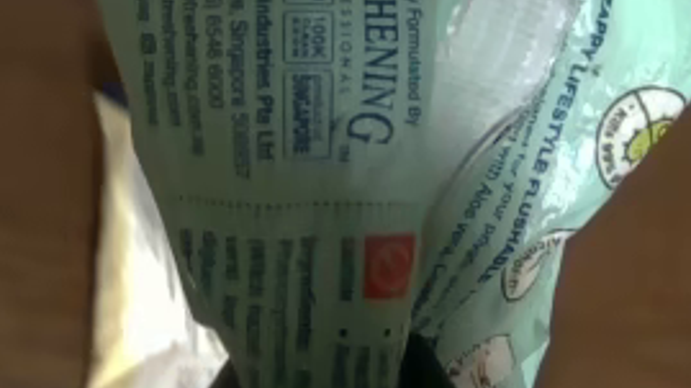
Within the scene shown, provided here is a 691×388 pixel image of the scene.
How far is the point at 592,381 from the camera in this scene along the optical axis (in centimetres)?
45.9

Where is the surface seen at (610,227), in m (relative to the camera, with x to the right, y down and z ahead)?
(0.151, 0.018, 0.490)

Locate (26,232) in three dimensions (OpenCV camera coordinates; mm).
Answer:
(-136, 16, 355)

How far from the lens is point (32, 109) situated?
1.203ft

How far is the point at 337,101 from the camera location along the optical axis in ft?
0.24

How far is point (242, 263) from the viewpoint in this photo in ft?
0.25

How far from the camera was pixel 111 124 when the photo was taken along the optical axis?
375mm

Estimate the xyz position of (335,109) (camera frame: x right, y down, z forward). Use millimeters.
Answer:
(-1, -8, 73)

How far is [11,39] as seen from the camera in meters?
0.37

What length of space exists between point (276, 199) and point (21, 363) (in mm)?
305

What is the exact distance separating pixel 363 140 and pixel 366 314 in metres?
0.02

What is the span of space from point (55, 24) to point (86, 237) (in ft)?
0.33

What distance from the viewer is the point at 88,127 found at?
0.38m

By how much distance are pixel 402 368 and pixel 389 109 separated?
0.03 meters

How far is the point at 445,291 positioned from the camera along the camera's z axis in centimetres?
10.0

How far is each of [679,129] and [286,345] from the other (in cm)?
50.6

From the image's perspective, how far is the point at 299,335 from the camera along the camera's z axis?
0.250ft
